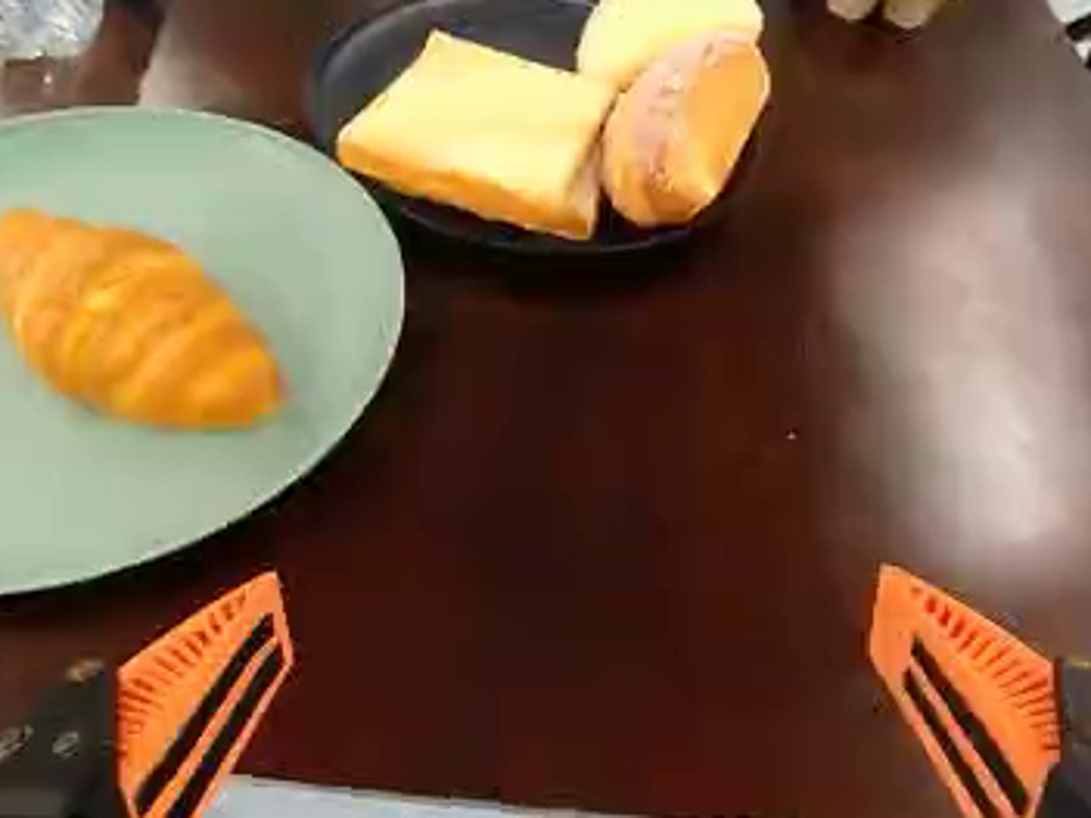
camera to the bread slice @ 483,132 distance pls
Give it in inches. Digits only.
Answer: 14.1
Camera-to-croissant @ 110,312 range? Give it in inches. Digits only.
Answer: 10.3
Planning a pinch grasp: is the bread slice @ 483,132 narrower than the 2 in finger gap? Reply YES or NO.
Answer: NO
